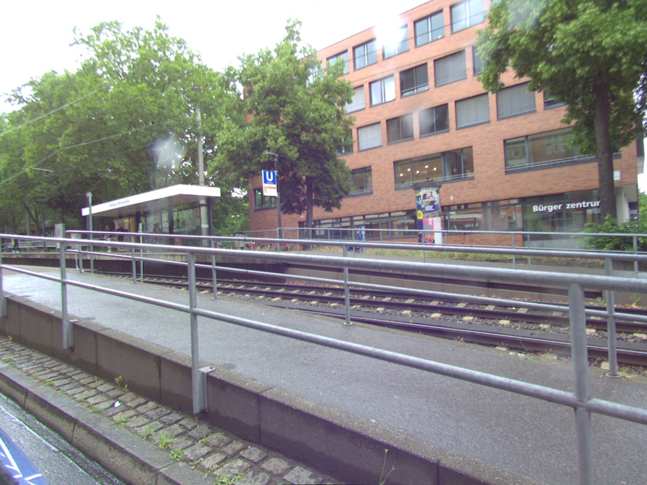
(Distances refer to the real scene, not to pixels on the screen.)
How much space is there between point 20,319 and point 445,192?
26.6 metres

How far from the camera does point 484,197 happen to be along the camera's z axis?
2683 centimetres

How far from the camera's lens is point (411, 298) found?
10391mm

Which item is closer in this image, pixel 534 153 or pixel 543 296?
pixel 543 296

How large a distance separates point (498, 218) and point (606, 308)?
25658 millimetres

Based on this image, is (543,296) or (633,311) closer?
(633,311)

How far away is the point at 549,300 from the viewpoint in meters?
9.41

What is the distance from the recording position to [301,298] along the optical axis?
424 inches

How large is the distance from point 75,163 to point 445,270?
25164 mm

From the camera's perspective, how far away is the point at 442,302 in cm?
988

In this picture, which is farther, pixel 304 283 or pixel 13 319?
pixel 304 283

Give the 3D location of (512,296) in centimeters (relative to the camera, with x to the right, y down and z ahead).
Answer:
(463, 127, 992)

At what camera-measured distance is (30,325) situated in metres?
5.09

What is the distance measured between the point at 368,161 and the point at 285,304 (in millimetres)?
23819

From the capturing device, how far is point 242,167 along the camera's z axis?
879 inches

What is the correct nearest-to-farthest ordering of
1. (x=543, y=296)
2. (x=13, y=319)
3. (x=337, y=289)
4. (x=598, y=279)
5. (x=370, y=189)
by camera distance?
(x=13, y=319), (x=598, y=279), (x=543, y=296), (x=337, y=289), (x=370, y=189)

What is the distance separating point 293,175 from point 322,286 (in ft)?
44.8

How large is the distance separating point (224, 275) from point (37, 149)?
21.4 meters

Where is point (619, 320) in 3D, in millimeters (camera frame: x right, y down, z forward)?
(5493, 1406, 7530)

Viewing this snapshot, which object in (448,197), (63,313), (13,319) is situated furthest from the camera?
(448,197)

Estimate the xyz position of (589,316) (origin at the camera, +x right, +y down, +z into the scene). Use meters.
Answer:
(5.23, 1.41, 7.96)

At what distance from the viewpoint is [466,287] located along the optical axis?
34.9 feet

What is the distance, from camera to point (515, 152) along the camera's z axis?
29198 millimetres
